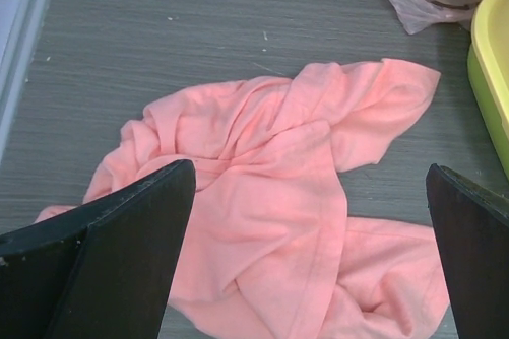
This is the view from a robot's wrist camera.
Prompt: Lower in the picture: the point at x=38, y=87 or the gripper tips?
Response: the gripper tips

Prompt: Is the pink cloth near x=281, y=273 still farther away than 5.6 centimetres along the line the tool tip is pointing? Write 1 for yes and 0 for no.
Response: 0

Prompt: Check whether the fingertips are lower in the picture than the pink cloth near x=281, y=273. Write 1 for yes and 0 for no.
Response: 0

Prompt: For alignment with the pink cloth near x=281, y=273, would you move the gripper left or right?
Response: left

